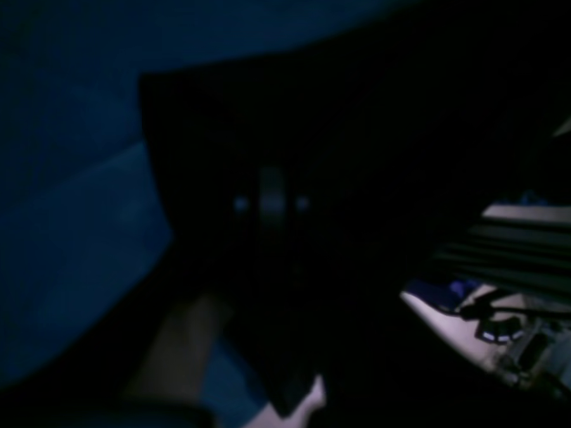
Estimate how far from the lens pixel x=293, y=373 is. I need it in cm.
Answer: About 22.0 cm.
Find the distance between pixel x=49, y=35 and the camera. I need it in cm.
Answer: About 14.6 cm.
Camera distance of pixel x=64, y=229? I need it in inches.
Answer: About 6.2 in.
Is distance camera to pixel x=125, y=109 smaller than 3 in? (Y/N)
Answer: N.
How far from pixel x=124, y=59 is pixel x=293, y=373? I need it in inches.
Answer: About 8.0 in.
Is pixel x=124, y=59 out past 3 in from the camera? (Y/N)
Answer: Y.
